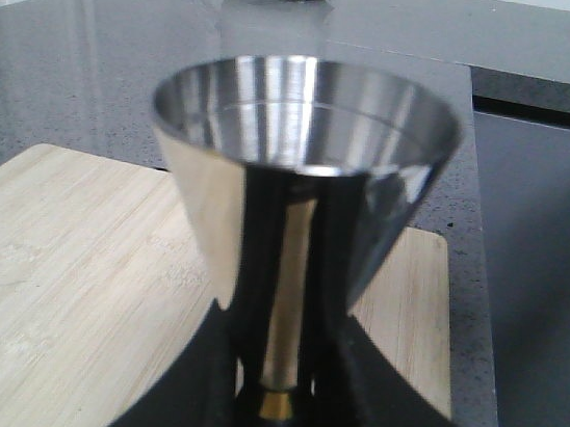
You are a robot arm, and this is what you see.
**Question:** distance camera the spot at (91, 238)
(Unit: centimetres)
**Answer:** 27.4 cm

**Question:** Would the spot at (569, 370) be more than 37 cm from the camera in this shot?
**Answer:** Yes

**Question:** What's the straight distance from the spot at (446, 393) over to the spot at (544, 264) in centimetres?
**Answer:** 63.3 cm

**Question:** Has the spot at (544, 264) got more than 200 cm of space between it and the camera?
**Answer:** No

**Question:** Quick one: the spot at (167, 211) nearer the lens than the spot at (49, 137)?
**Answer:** Yes

